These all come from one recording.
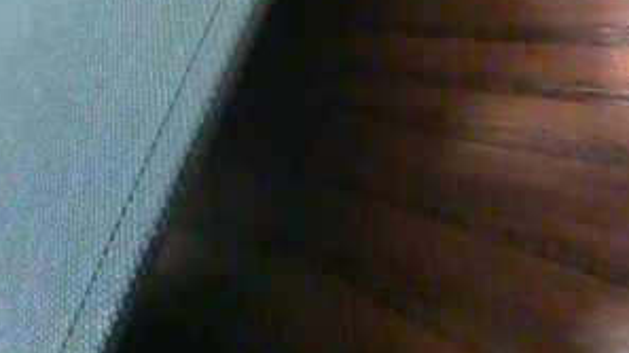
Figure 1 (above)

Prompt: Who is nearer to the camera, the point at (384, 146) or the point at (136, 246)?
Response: Between the point at (384, 146) and the point at (136, 246), the lens is nearest to the point at (136, 246).

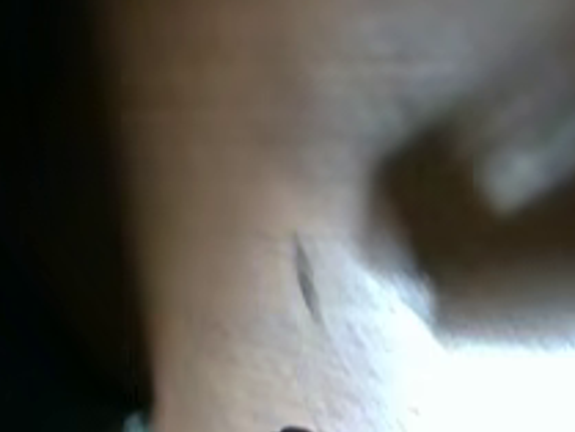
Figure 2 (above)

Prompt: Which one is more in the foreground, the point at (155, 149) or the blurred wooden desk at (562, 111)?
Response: Checking the point at (155, 149) against the blurred wooden desk at (562, 111), the one with less depth is the blurred wooden desk at (562, 111).

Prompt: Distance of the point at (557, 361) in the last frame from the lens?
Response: The point at (557, 361) in the last frame sits 106 millimeters from the camera.

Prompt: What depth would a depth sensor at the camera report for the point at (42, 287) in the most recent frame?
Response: The point at (42, 287) in the most recent frame sits 149 millimeters from the camera.

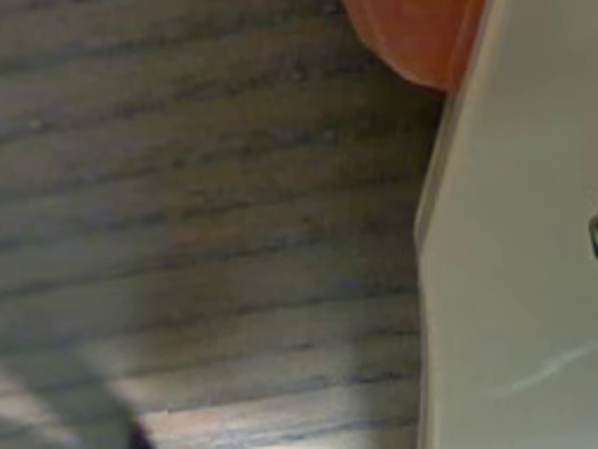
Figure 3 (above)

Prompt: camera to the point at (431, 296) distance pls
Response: The point at (431, 296) lies at roughly 67 millimeters from the camera.

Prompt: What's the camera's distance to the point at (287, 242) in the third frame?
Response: The point at (287, 242) in the third frame has a depth from the camera of 84 millimeters.

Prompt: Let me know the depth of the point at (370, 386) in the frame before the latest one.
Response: From the look of it, the point at (370, 386) in the frame before the latest one is 121 millimeters from the camera.

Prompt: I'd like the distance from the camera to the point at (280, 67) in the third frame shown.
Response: From the look of it, the point at (280, 67) in the third frame shown is 76 millimeters from the camera.

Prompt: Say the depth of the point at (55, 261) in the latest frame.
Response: The point at (55, 261) in the latest frame lies at roughly 90 millimeters from the camera.

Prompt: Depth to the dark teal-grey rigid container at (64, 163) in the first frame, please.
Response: The dark teal-grey rigid container at (64, 163) in the first frame has a depth from the camera of 93 millimeters.

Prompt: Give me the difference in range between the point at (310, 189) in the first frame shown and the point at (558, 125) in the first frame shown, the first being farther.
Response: Along the depth axis, the point at (310, 189) in the first frame shown lies beyond the point at (558, 125) in the first frame shown by 31 millimeters.

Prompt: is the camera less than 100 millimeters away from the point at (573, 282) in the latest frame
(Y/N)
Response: Y.

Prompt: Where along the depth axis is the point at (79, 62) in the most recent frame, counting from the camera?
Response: The distance between the lens and the point at (79, 62) in the most recent frame is 80 millimeters.

